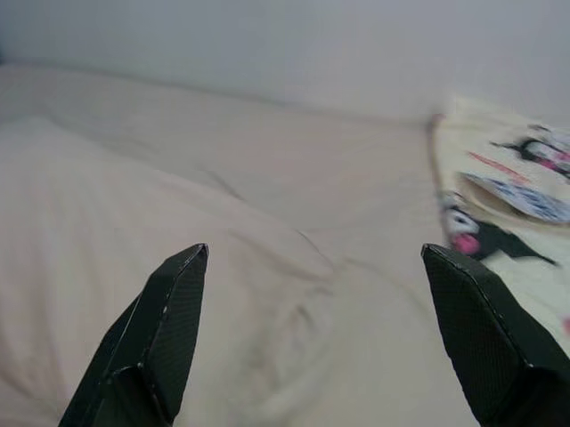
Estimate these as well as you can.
Guess how far pixel x=268, y=98 is from the lens.
97.6 cm.
Guess how far the pillow near x=107, y=239 is from the lens.
40.8 cm.
Guess how far pixel x=436, y=266 is from the lens.
10.2 cm.
Guess how far pixel x=343, y=63 is from the lens.
89.2 cm.
Guess how far pixel x=125, y=64 is from the lens.
98.4 cm.
Guess how far pixel x=314, y=287 is from the lens.
52.3 cm.
How much is the distance from the pillow near x=107, y=239 to pixel x=268, y=98?
It's about 67.6 cm.
Find the depth of pixel x=150, y=322.
Close to 7.4 cm.
